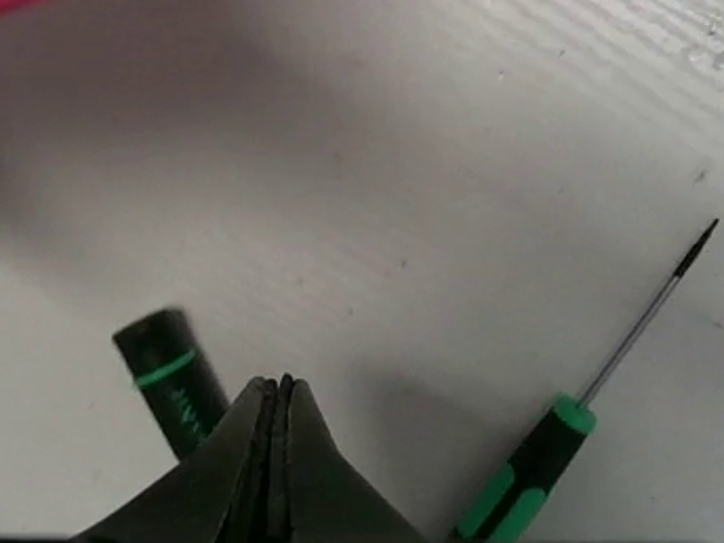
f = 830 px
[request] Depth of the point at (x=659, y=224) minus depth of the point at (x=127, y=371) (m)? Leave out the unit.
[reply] -0.039
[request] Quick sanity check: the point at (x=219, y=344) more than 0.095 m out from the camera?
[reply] Yes
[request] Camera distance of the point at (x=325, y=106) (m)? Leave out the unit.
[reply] 0.189
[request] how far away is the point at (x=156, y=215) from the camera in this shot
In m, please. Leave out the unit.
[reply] 0.205
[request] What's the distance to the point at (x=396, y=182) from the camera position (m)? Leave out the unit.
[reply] 0.188
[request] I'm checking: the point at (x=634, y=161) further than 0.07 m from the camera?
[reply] Yes
